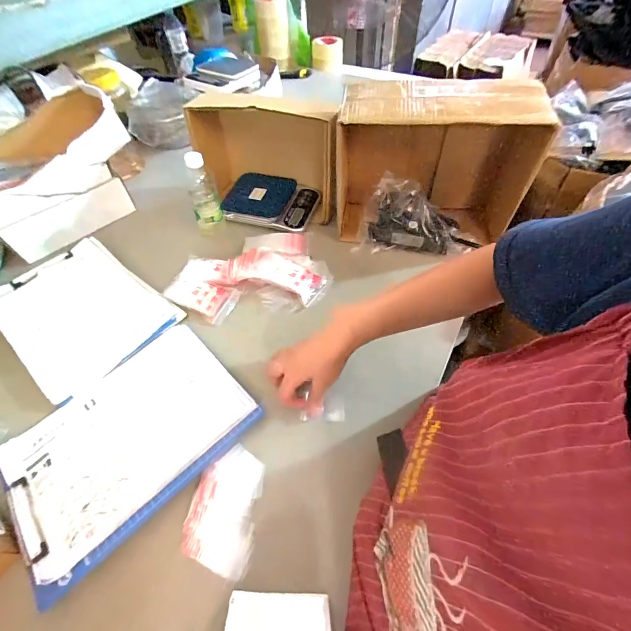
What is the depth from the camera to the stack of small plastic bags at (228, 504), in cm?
41.0
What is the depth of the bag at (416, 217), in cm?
62.8
